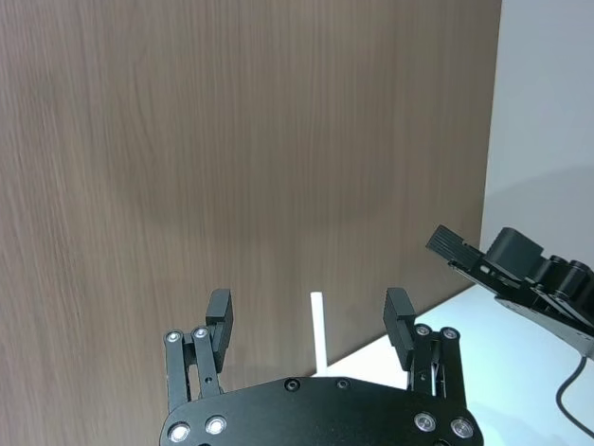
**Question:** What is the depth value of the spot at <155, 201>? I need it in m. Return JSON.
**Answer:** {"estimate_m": 0.313}

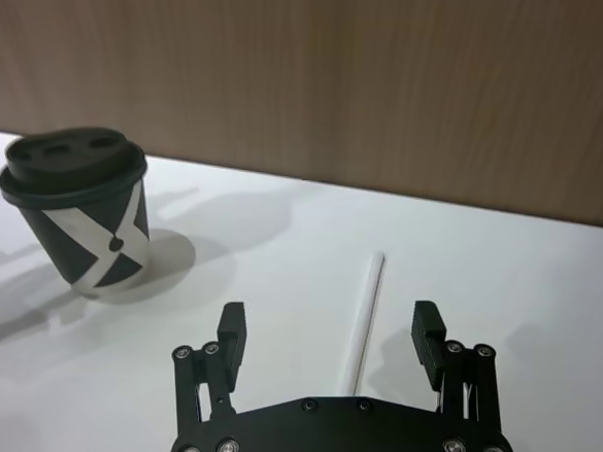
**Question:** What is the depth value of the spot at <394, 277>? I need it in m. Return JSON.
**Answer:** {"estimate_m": 0.325}

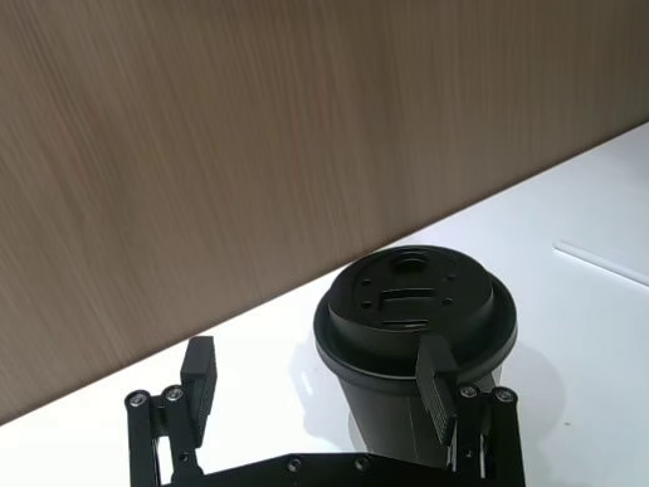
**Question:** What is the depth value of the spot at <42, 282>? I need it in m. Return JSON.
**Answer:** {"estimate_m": 0.318}

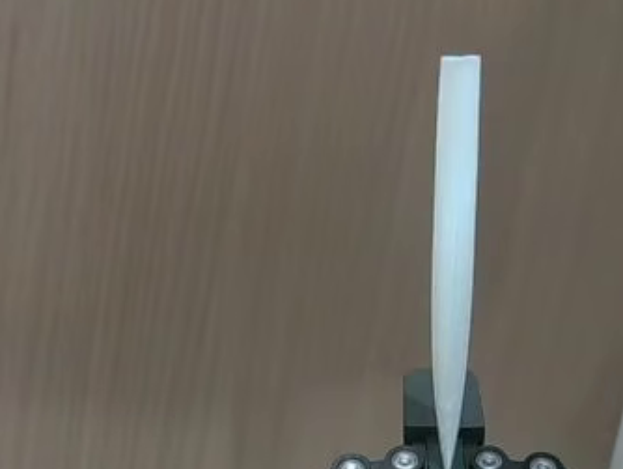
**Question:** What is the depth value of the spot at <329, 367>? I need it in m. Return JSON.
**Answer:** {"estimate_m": 0.404}

